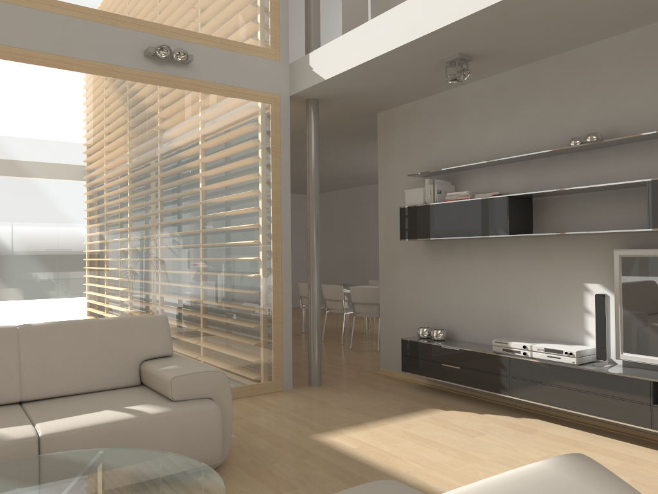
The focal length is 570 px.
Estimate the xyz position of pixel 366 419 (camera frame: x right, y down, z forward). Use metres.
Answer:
(0.28, 1.28, 4.25)

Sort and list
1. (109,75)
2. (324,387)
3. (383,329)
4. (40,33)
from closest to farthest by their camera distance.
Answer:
(40,33), (109,75), (324,387), (383,329)

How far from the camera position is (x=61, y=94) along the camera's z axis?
4.15 metres

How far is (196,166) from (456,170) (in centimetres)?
223

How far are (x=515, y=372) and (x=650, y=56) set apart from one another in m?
2.33

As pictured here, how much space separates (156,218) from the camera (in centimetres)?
454

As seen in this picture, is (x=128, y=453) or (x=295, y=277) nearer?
(x=128, y=453)

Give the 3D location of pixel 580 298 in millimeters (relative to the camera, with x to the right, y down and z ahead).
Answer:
(1811, 372, 4103)

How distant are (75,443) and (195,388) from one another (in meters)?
0.69

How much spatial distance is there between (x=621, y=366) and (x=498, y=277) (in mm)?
1193

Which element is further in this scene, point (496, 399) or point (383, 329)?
point (383, 329)

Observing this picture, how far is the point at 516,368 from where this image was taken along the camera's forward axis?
13.8 ft

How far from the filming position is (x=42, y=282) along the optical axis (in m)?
4.06

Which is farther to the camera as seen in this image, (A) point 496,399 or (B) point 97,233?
(A) point 496,399

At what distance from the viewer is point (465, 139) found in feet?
16.3

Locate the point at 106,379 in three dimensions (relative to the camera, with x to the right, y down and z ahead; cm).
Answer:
(-133, 79, 340)

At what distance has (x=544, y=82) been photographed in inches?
171

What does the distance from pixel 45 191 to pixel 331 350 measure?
4.21 metres

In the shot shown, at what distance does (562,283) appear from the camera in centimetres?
422

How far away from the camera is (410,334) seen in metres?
5.55

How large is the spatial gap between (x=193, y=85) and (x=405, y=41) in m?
1.82

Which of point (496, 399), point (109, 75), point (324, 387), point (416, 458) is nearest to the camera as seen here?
point (416, 458)

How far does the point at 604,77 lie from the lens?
3.96m
